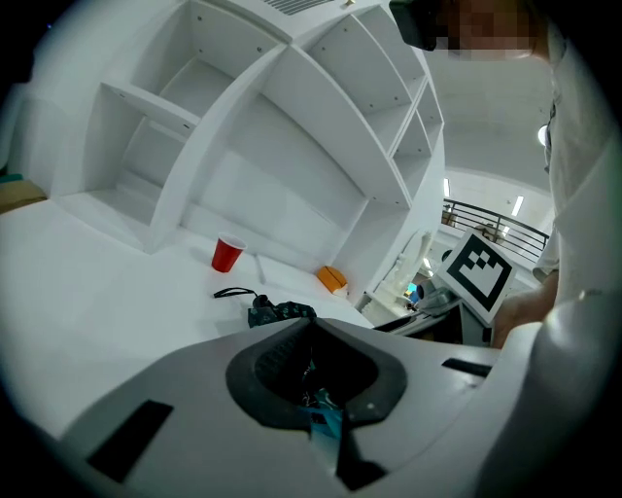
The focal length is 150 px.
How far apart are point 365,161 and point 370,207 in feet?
1.04

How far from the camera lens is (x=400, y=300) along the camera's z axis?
134.2cm

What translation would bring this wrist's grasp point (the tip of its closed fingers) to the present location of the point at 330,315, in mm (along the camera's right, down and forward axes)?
(58, 157, 316)

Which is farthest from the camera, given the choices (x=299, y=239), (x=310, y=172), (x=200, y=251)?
(x=299, y=239)

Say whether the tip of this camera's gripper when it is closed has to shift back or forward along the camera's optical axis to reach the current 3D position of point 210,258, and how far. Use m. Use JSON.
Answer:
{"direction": "forward", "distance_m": 0.241}

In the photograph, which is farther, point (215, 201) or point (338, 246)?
point (338, 246)

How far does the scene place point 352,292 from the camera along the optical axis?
0.68 metres

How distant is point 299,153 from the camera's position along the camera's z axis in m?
0.52

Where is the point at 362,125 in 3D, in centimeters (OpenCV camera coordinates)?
(14.9, -34.1, 32.6)

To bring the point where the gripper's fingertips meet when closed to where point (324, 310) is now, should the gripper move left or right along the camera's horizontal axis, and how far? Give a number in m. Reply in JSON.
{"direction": "right", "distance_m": 0.038}

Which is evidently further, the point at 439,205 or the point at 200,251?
the point at 439,205

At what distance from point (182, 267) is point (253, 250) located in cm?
31.7

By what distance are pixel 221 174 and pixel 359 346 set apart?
0.56 m

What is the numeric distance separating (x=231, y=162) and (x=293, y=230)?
0.36 meters

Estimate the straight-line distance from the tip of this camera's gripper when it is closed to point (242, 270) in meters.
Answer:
0.35

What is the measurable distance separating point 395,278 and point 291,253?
3.767 ft

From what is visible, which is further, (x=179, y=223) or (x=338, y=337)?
(x=179, y=223)

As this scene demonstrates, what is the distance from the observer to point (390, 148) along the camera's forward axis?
396 mm

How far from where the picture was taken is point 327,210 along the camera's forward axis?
682mm

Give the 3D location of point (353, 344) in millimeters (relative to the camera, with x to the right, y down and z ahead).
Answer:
(22, 50, 65)

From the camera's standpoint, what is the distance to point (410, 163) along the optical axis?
62.5 cm

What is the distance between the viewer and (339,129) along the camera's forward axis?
0.39 metres

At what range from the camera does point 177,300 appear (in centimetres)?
17.8

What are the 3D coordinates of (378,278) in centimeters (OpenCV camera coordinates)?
(61.8, 27.7, 122.7)

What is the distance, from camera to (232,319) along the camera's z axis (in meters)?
0.22

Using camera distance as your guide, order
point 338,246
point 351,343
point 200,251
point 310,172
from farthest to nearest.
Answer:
point 338,246 > point 310,172 > point 200,251 > point 351,343

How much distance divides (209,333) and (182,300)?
0.241ft
